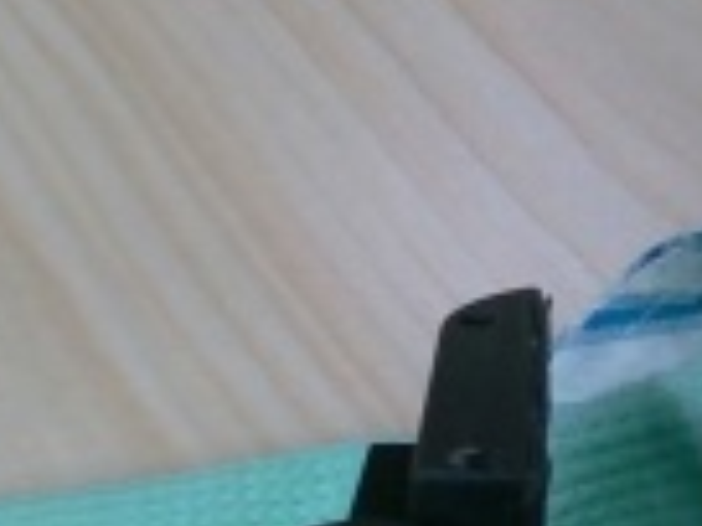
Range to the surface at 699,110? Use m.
Roughly 0.171m.
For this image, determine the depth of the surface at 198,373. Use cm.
Roughly 16.5cm.
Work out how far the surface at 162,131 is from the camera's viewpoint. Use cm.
Roughly 18.7cm.
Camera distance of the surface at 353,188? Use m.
Roughly 0.175m.
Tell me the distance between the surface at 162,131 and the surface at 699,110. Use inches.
Roughly 3.4in.
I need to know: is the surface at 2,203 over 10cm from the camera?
Yes.
